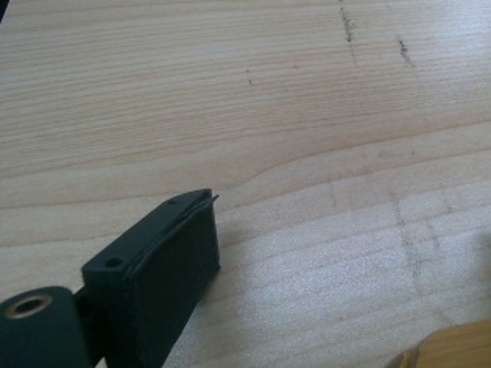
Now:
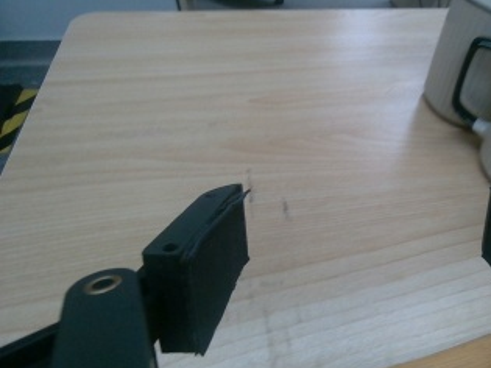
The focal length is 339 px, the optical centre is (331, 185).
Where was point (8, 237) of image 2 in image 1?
[20, 86]
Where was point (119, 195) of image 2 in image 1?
[160, 33]
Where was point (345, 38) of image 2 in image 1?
out of view
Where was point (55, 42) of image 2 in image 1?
out of view
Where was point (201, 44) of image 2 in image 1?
out of view
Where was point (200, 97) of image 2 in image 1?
out of view
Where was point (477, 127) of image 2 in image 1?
out of view
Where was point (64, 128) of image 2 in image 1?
out of view
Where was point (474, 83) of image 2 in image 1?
out of view
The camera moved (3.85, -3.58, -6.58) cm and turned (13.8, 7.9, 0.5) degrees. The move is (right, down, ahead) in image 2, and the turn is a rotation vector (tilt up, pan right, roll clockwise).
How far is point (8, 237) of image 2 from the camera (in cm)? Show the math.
Match in image 1: (20, 86)
Lens distortion: small
With the camera's turn undone = (20, 86) rotated by (-13.8, -7.9, -0.5) degrees = (-63, 165)
Parallax in y = 165 − 237 = -72 px
Pixels from centre = 165 − 185 = -20 px
Depth = (focal length × move down − pixels from centre × move ahead) ÷ parallax = (339 × (-3.58) − (-20) × (-6.58)) ÷ (-72) = (-1213.62 − 131.6) ÷ (-72) = -1345.22 ÷ (-72) = 18.7 cm
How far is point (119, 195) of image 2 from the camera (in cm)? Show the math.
Match in image 1: (160, 33)
Lens distortion: small
With the camera's turn undone = (160, 33) rotated by (-13.8, -7.9, -0.5) degrees = (112, 117)
Parallax in y = 117 − 195 = -78 px
Pixels from centre = 117 − 185 = -68 px
Depth = (focal length × move down − pixels from centre × move ahead) ÷ parallax = (339 × (-3.58) − (-68) × (-6.58)) ÷ (-78) = (-1213.62 − 447.44) ÷ (-78) = -1661.06 ÷ (-78) = 21.3 cm
